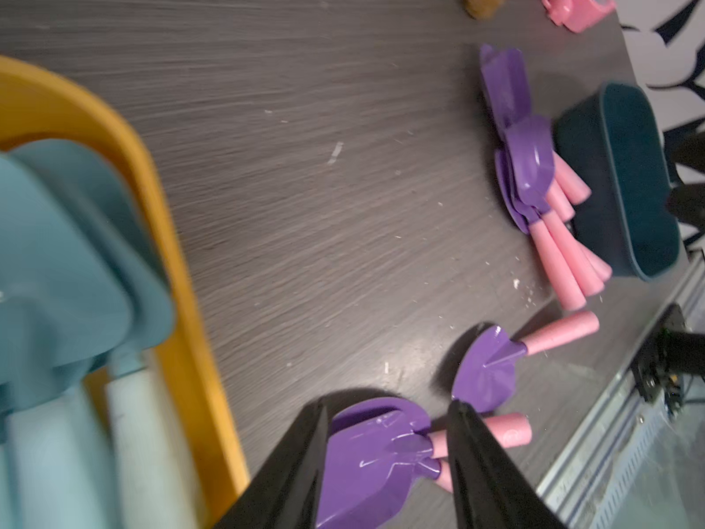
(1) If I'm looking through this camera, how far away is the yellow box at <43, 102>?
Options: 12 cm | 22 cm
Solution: 12 cm
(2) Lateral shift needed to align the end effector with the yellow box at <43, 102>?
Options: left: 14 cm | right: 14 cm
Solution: left: 14 cm
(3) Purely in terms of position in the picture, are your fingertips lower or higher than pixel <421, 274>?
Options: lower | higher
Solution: lower
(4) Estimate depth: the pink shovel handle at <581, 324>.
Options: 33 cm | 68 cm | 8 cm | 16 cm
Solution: 33 cm
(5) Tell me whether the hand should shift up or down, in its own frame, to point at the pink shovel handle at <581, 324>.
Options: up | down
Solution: down
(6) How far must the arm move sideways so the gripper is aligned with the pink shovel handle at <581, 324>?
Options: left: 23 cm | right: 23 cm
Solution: right: 23 cm
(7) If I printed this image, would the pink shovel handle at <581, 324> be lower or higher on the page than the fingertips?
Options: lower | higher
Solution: higher
